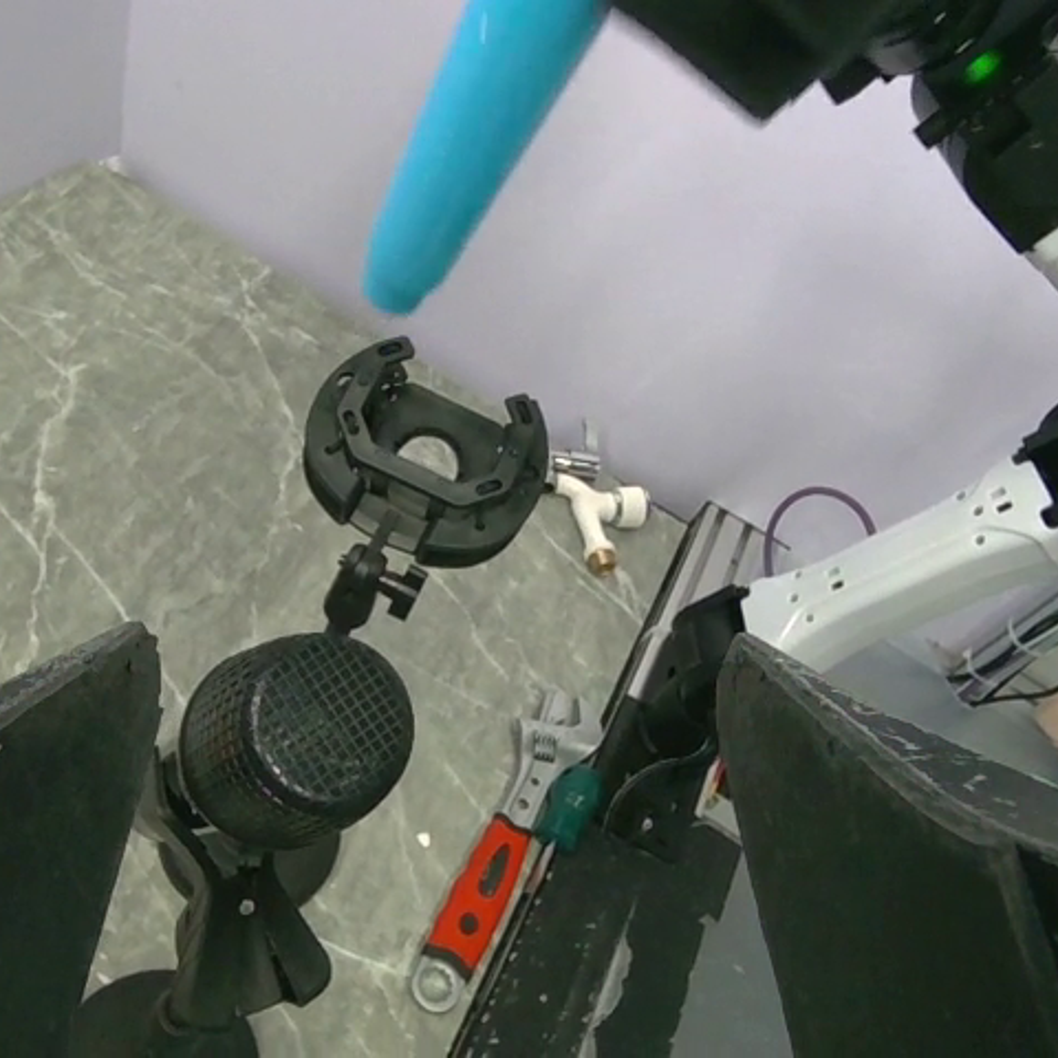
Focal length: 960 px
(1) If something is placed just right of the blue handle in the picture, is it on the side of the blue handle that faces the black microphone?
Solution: No
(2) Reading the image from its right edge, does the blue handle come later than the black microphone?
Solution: No
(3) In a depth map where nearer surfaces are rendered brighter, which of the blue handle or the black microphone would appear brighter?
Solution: The black microphone
